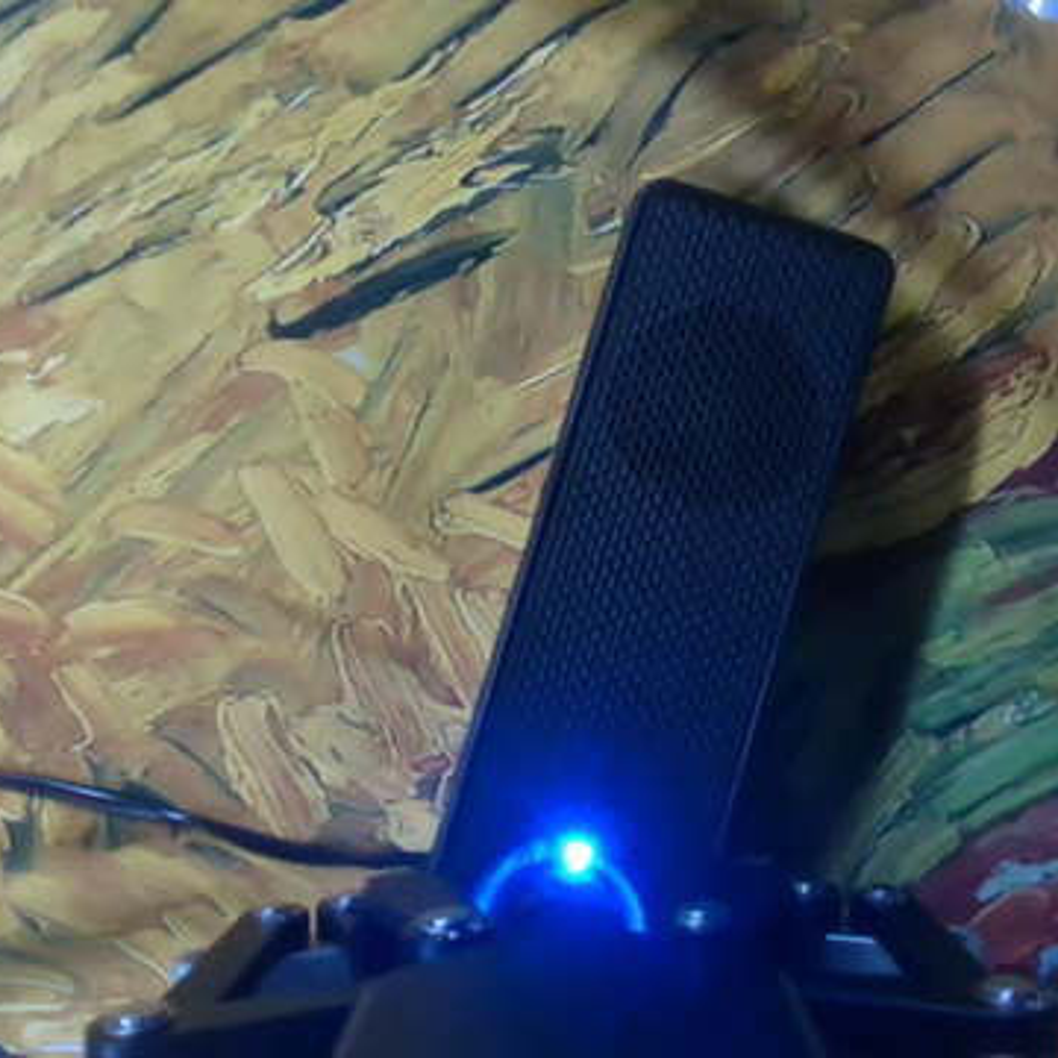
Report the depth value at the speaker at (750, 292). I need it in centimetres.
27.8
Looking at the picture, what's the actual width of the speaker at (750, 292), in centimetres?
5.6
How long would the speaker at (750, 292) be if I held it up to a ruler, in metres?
0.145
